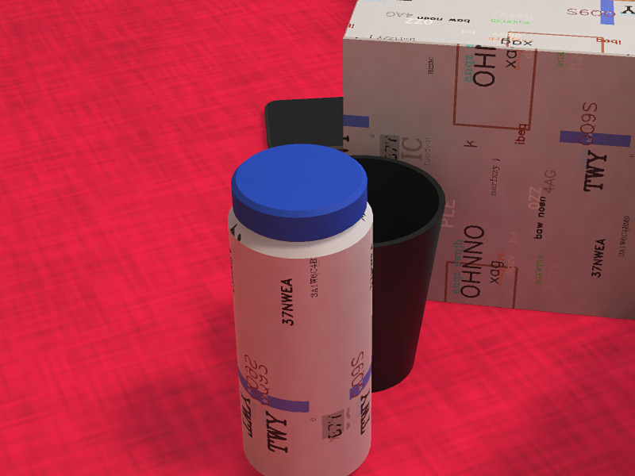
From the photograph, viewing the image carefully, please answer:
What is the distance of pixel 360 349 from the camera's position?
548 millimetres

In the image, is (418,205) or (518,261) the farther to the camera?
(518,261)

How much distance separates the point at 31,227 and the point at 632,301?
355 mm

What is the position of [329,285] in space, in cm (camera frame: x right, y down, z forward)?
(0.5, 1.9, 51.5)

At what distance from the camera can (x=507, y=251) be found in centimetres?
67.0

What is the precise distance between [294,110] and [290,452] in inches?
13.77

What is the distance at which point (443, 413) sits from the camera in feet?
2.045

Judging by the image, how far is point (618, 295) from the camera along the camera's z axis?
0.673 meters

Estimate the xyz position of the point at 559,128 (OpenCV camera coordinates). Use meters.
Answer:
(0.119, -0.054, 0.624)

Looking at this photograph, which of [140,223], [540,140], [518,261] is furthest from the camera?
[140,223]

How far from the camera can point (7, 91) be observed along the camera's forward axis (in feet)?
2.991

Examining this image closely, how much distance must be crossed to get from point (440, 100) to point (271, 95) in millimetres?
290

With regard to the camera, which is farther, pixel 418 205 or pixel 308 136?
pixel 308 136

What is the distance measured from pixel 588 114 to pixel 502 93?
43 millimetres

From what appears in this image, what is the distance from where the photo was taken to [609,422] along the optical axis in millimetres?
616

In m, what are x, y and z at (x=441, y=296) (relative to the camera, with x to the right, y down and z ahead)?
(0.068, 0.032, 0.695)

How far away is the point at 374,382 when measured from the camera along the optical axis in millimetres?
632

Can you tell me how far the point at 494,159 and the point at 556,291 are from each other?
0.288ft

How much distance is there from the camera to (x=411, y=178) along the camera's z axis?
2.062 feet

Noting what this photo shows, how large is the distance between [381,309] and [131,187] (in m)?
0.260

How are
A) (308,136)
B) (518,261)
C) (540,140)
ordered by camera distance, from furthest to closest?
(308,136) → (518,261) → (540,140)

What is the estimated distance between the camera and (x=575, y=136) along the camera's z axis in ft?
2.050

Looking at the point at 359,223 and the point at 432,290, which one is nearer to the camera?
the point at 359,223
